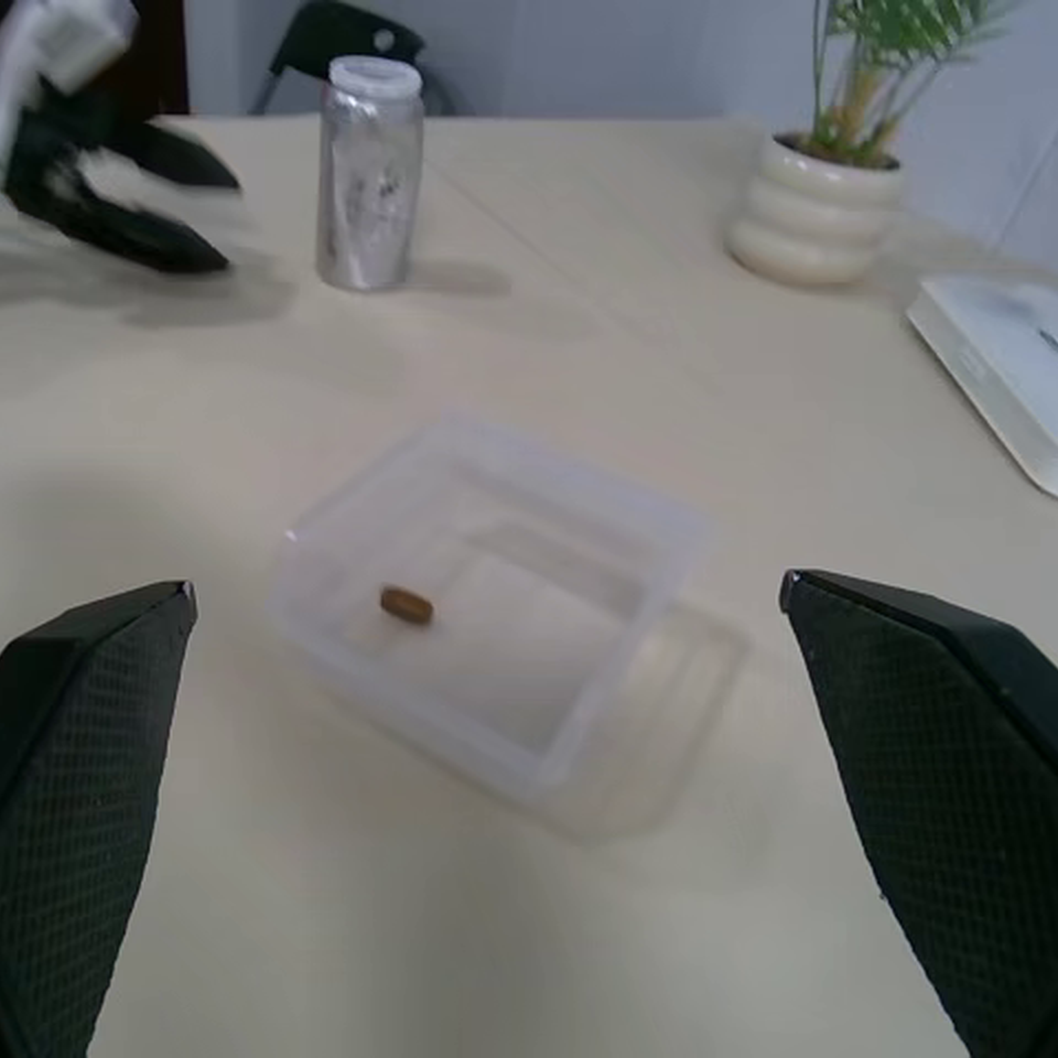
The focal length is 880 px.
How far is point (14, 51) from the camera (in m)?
0.362
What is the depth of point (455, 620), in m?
0.298
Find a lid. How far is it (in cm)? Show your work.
Pixel: (360, 76)
Edges: (329, 71), (422, 86)
Size in pixels = √((422 − 329)² + (86 − 71)²) = 94 px
Actual size ≈ 4.7 cm
Distance from the camera = focal length × actual size / size in pixels = 880 × 4.7 / 94 = 44.0 cm
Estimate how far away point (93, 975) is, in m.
0.071
